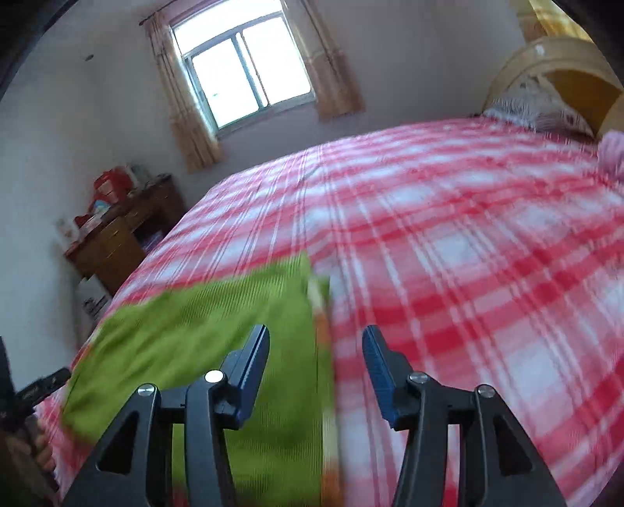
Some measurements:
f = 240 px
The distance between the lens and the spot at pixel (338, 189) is 498 mm.
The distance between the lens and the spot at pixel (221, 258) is 413 mm.
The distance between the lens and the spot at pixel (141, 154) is 1756 mm.
